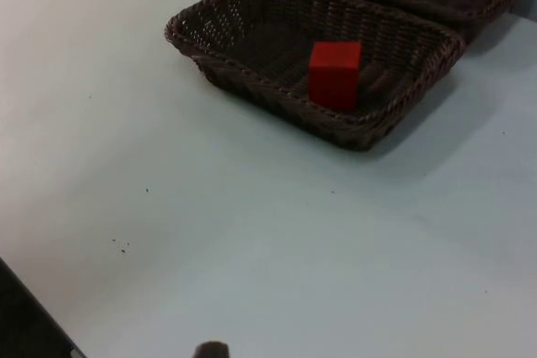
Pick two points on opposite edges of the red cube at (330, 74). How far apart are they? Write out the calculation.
Physical size ≈ 4.8 cm
Edges: (309, 73), (358, 77)
Apparent size = √((358 − 309)² + (77 − 73)²) = 49 px
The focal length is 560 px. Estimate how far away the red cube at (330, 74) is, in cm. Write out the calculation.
Distance = focal length × physical size / apparent size = 560 × 4.8 / 49 = 54.9 cm
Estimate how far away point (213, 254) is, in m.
0.496
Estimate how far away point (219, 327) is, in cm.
44.6
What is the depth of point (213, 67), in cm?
59.5
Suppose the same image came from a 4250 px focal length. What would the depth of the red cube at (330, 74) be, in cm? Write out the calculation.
Distance = focal length × physical size / apparent size = 4250 × 4.8 / 49 = 416.3 cm
